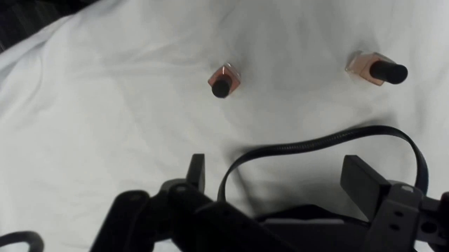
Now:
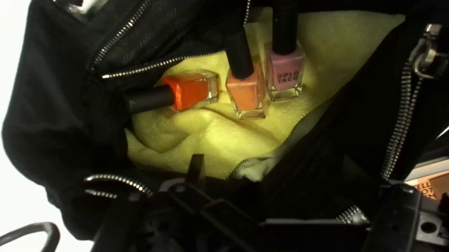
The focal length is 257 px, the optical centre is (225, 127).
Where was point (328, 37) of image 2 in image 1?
out of view
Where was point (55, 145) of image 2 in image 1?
out of view
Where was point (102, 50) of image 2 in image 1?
out of view
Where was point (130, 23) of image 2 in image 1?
out of view
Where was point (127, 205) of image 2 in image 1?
on the gripper
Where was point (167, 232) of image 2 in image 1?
on the gripper
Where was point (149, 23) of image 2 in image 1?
out of view
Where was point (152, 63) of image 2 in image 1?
out of view
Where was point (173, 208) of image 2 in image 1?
on the gripper
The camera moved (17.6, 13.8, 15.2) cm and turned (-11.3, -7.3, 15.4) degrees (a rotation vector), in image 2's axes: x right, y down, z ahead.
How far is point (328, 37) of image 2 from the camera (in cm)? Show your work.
Match in image 1: out of view, so can't triangulate
Depth by eye ≈ 19.3 cm
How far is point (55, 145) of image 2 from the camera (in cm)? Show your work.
Match in image 1: out of view, so can't triangulate
Depth by eye ≈ 14.8 cm
